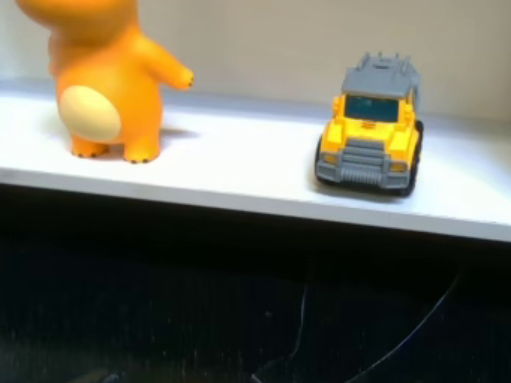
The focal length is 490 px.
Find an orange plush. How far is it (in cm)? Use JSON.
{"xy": [111, 66], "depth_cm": 29.9}
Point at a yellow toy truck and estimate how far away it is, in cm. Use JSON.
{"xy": [372, 139], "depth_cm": 27.9}
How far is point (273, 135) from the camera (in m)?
0.389
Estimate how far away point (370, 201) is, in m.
0.304
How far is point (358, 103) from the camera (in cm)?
28.6
